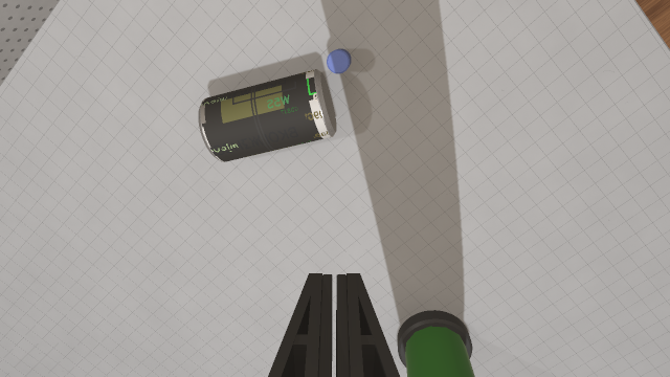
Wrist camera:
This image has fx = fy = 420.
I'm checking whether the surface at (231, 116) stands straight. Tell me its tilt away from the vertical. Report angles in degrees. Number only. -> 68
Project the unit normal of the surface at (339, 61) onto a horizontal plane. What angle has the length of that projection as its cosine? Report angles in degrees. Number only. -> 90
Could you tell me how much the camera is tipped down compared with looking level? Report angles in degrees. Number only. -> 70
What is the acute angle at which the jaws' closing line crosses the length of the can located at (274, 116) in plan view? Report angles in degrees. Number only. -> 15
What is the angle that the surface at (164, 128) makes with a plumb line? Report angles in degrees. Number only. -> 90
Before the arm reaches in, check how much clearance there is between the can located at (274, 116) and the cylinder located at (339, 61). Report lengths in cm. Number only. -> 0.8
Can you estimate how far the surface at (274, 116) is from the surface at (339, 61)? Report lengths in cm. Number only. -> 7.9
